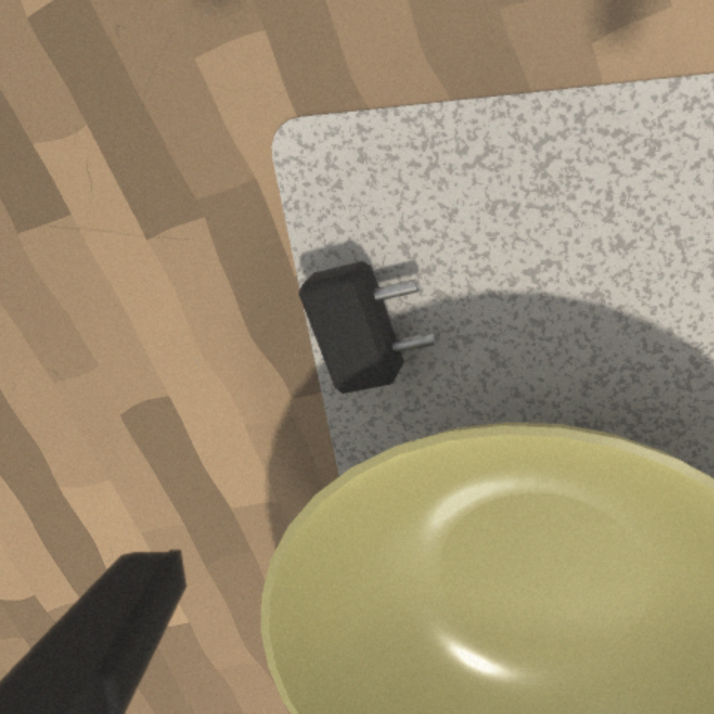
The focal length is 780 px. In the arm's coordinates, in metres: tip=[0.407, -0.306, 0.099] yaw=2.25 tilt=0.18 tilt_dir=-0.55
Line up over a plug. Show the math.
Plug: pixel (357, 326)
Spot straight below the gripper: (526, 269)
Offset right in the picture ≈ -0.053 m
Offset up in the picture ≈ -0.016 m
Picture right, in the arm's axes = (cos(yaw), sin(yaw)) = (cos(2.25), sin(2.25)) = (-0.628, 0.778)
Picture up, in the arm's axes = (-sin(yaw), cos(yaw)) = (-0.778, -0.628)
Move = offset right · picture right + offset up · picture up = -0.053 · (-0.628, 0.778) + (-0.016) · (-0.778, -0.628) = (0.046, -0.031) m
Target = tip + move = (0.407, -0.306) + (0.046, -0.031) = (0.453, -0.337) m
Distance to move = √(0.046² + (-0.031)²) = 0.055 m
Already lined up (within 0.02 m)? 0.055 ≥ 0.02, so no
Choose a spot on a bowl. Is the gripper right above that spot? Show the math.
Bowl: pixel (515, 582)
Spot straight below the gripper: (526, 269)
Offset right in the picture ≈ 0.000 m
Offset up in the picture ≈ -0.124 m
Picture right, in the arm's axes = (cos(yaw), sin(yaw)) = (cos(2.25), sin(2.25)) = (-0.628, 0.778)
Picture up, in the arm's axes = (-sin(yaw), cos(yaw)) = (-0.778, -0.628)
Move = offset right · picture right + offset up · picture up = 0.000 · (-0.628, 0.778) + (-0.124) · (-0.778, -0.628) = (0.096, 0.078) m
Target = tip + move = (0.407, -0.306) + (0.096, 0.078) = (0.503, -0.228) m
Distance to move = √(0.096² + 0.078²) = 0.124 m
Lined up (within 0.02 m)? 0.124 ≥ 0.02, so no
